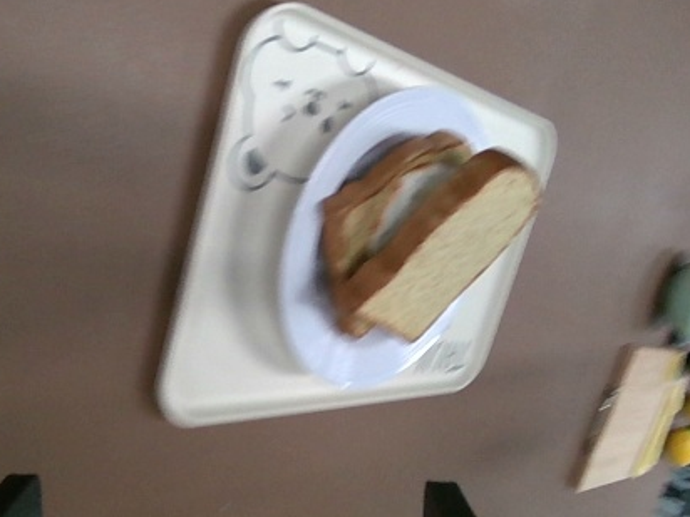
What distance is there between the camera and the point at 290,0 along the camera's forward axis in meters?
0.38

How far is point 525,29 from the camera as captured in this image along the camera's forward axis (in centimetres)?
56.3

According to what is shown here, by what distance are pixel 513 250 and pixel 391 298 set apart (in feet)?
0.87

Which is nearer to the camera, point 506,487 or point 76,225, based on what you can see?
point 76,225

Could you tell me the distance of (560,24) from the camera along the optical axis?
0.60 metres

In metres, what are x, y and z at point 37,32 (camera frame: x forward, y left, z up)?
(0.286, 0.141, 0.104)

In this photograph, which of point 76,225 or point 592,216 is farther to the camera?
point 592,216

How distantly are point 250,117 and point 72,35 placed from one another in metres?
0.12

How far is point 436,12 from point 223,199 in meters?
0.22

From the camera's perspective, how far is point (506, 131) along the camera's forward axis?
1.913 feet

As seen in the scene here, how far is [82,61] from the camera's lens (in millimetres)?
305

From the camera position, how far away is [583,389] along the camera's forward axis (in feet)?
3.05

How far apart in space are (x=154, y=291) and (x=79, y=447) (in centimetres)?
10.3

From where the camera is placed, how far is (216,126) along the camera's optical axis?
0.37 m

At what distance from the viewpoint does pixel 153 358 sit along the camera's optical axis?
38.8cm

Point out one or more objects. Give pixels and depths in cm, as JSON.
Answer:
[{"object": "tray", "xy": [221, 348], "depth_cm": 42.2}]

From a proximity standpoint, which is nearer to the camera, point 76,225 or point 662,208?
point 76,225

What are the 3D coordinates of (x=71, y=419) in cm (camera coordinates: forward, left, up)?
(35.8, 15.8, -9.3)
